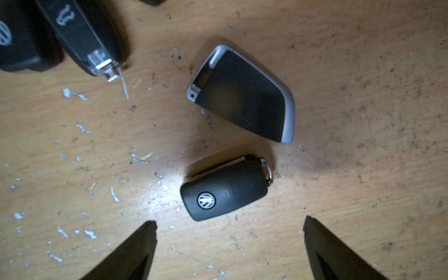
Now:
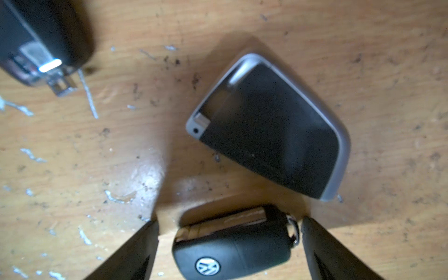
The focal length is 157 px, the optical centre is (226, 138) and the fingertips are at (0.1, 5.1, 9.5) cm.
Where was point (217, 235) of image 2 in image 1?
[212, 174]
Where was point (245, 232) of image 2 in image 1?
[231, 170]
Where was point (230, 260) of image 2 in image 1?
[222, 192]
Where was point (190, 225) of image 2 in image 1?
[192, 176]
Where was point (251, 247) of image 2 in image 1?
[236, 181]
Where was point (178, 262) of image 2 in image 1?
[184, 200]
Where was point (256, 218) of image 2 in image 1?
[238, 160]
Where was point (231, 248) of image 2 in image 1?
[222, 183]
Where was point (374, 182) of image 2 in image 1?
[324, 132]
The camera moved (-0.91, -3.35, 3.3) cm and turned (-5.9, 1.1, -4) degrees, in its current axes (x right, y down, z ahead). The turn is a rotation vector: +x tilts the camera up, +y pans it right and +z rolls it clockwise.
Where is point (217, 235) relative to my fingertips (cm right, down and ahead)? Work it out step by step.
Same point in image 1: (212, 174)
Lens distortion: small
Corrected for the turn = (212, 174) rotated by (5.9, -1.1, 4) degrees = (207, 156)
Shift in y = 156 - 235 = -79 px
Pixels from centre = 156 - 138 = 18 px
Depth = (focal length * move down - pixels from centre * move ahead) / shift = (157 * (-3.35) - 18 * 3.3) / (-79) = (-525.95 - 59.4) / (-79) = -585.35 / (-79) = 7.4 cm
Right of the camera: about -0.4 cm
Down from the camera: about 4.3 cm
From the fingertips = (right, down, depth) - fingertips = (-0.4, 4.3, 7.4) - (0.1, 5.1, 9.5) = (-0.5, -0.8, -2.1) cm
Would closing now pinch that exact spot? maybe
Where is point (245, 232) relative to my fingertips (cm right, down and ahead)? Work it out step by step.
Same point in image 1: (231, 170)
Lens distortion: small
Corrected for the turn = (231, 170) rotated by (5.9, -1.1, 4) degrees = (226, 154)
Shift in y = 154 - 232 = -78 px
Pixels from centre = 154 - 138 = 16 px
Depth = (focal length * move down - pixels from centre * move ahead) / shift = (157 * (-3.35) - 16 * 3.3) / (-78) = (-525.95 - 52.8) / (-78) = -578.75 / (-78) = 7.4 cm
Right of the camera: about 0.9 cm
Down from the camera: about 4.2 cm
From the fingertips = (right, down, depth) - fingertips = (0.9, 4.2, 7.4) - (0.1, 5.1, 9.5) = (0.8, -0.9, -2.1) cm
Would closing now pinch that exact spot? maybe
